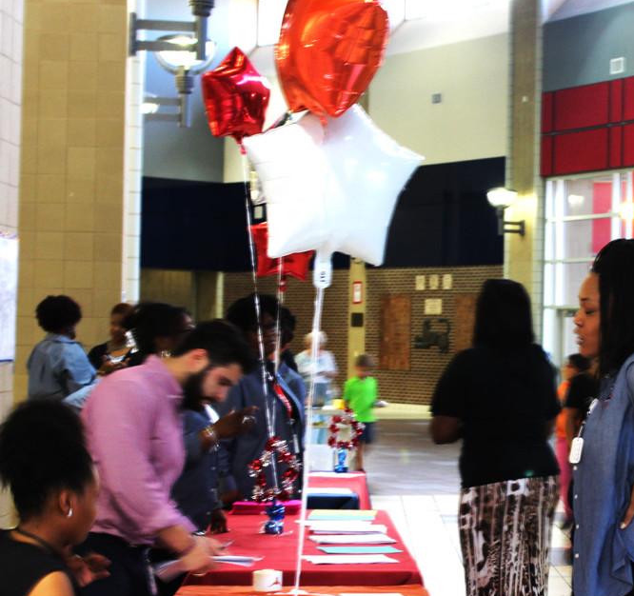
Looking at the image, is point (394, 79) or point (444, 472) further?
point (394, 79)

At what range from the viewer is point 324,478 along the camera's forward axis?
228 inches

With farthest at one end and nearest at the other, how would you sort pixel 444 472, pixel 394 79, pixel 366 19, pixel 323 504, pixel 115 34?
pixel 394 79 > pixel 444 472 > pixel 115 34 > pixel 323 504 > pixel 366 19

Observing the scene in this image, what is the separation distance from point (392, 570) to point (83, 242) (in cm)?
578

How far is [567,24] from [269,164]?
15.2 m

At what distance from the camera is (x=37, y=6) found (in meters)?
8.67

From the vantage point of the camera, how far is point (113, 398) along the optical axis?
3.06 m

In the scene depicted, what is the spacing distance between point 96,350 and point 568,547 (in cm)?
332

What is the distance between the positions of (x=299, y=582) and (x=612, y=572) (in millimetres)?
1203

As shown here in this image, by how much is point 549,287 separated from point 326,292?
20.9ft

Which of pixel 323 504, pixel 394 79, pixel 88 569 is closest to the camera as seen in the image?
pixel 88 569

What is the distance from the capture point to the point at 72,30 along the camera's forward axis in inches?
345

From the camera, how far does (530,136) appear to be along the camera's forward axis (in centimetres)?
1808

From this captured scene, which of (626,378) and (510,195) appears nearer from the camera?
(626,378)

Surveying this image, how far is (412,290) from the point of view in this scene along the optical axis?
868 inches

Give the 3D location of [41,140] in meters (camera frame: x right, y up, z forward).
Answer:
(-2.04, 1.16, 8.75)

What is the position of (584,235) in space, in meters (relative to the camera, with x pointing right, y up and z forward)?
(4.02, 0.94, 17.56)

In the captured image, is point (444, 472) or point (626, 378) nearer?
point (626, 378)

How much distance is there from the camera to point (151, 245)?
918 inches

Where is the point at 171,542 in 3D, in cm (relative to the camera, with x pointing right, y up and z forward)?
(-38, -64, 308)

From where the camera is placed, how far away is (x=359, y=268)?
75.3ft

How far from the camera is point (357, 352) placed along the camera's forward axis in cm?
2301

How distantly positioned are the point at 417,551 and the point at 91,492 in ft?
18.7
